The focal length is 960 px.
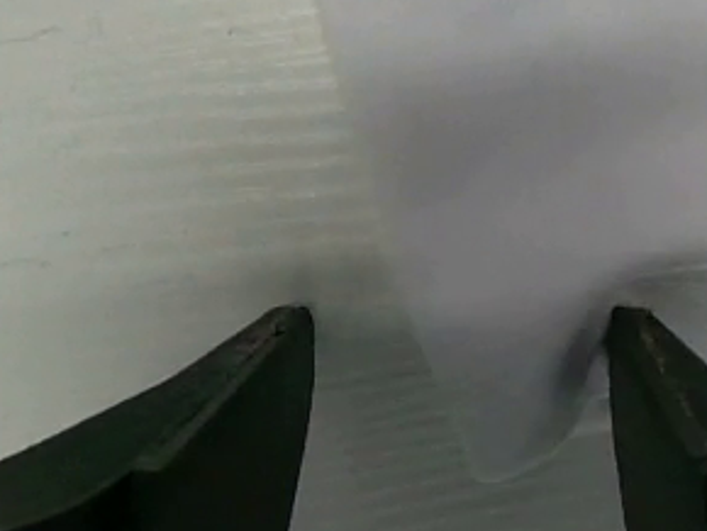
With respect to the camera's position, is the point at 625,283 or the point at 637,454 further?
the point at 625,283

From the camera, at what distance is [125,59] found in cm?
13.9

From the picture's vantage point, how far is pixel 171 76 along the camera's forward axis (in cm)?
13.9

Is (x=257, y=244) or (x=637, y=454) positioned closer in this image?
(x=637, y=454)

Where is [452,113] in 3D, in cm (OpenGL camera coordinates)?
(1.4, 2.2, -13.7)

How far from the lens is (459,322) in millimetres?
148

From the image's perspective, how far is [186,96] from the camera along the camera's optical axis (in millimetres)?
140

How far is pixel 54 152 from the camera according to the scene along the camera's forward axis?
14.5 cm

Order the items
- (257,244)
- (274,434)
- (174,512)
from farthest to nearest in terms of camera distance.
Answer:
(257,244) > (274,434) > (174,512)

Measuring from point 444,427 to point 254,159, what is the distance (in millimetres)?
52

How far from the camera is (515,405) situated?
153 millimetres

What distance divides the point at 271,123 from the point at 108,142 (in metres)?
0.024

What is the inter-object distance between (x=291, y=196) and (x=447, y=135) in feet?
0.081

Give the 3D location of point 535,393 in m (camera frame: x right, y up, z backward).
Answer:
(0.029, -0.020, -0.152)

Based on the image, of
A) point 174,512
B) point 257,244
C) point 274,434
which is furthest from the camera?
point 257,244

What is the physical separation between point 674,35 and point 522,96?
2.3 centimetres

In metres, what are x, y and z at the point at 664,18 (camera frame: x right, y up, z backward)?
(0.044, 0.035, -0.129)

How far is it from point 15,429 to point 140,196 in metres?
0.045

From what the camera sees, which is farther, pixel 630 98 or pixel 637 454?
pixel 630 98

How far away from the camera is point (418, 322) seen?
0.489 feet

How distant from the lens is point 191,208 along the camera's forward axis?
0.146 meters

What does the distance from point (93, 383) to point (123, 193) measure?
0.032m

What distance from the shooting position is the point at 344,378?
0.503ft
